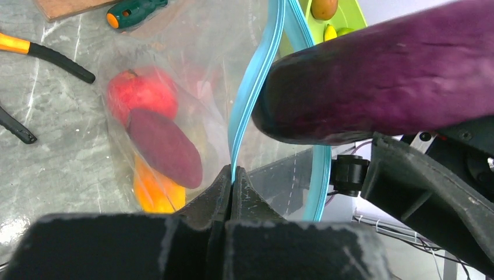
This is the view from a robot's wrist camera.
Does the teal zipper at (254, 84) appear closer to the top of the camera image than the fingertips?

yes

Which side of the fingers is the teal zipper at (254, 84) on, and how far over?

1.0 centimeters right

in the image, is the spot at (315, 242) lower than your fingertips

yes

